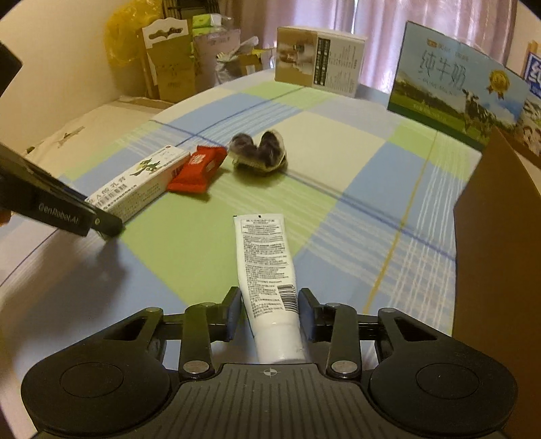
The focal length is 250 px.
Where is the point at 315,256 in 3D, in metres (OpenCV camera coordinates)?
(0.036, 0.018, 0.201)

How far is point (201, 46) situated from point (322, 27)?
28.82 inches

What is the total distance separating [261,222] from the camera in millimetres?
193

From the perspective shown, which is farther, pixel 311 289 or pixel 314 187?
pixel 314 187

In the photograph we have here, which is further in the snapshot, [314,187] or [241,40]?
[241,40]

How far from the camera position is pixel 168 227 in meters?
0.214

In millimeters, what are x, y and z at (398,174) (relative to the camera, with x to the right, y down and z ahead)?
(161, -75, 283)

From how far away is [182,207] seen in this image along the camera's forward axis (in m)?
0.231

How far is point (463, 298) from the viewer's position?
16.0 cm

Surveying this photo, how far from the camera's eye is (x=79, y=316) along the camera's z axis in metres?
0.150

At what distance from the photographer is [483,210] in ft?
0.552

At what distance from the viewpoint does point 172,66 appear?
0.905 meters

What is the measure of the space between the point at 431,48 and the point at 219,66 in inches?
35.04

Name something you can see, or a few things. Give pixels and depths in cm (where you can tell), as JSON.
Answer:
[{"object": "brown cardboard box", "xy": [500, 256]}, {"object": "tan product box", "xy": [318, 60], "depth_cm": 41.5}, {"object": "milk carton box", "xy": [453, 88], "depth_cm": 31.4}, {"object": "white tube", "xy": [266, 266], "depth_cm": 15.3}]

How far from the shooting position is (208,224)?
218 mm

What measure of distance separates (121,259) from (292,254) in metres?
0.145

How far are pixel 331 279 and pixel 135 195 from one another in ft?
0.618

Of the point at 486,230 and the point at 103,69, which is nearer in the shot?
the point at 486,230
